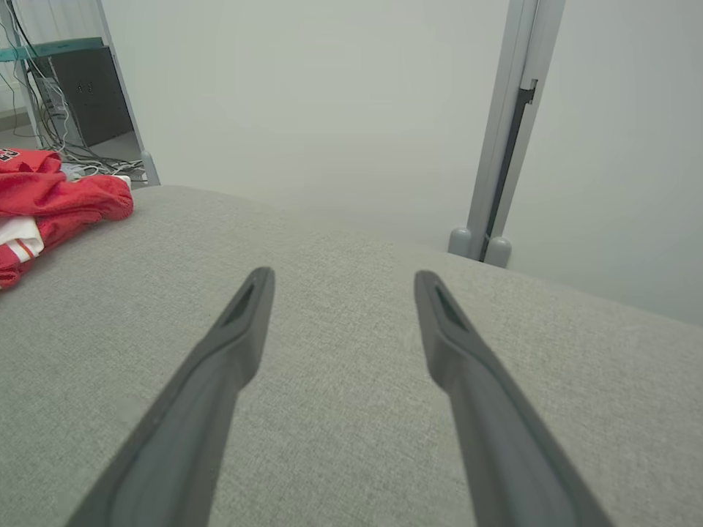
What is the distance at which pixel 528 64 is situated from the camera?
1.600 feet

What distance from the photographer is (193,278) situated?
329mm

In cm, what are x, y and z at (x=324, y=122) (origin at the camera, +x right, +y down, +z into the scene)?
(-5.6, -27.9, 69.6)

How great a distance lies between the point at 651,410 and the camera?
0.714ft

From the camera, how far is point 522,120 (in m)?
0.52

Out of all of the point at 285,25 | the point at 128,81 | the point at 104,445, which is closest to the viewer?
the point at 104,445

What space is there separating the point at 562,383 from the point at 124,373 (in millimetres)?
296

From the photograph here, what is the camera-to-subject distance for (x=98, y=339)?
267mm

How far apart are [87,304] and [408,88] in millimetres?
537

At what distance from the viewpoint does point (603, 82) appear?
1.476ft

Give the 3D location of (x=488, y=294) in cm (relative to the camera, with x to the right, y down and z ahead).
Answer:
(12.2, 2.7, 32.0)

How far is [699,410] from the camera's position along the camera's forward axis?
8.59 inches

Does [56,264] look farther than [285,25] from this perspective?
No

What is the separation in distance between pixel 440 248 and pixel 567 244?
0.22 m

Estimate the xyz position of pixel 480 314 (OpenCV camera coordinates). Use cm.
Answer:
(10.5, 4.1, 29.2)

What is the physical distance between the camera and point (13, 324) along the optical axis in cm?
28.5

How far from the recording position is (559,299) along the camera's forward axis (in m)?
0.32

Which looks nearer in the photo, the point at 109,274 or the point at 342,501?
the point at 342,501

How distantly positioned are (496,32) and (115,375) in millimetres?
592

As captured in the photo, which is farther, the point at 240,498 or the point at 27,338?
the point at 27,338

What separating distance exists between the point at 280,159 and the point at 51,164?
0.45m

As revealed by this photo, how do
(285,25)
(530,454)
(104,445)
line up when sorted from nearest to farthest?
(530,454), (104,445), (285,25)

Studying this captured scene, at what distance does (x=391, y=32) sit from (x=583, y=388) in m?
0.56
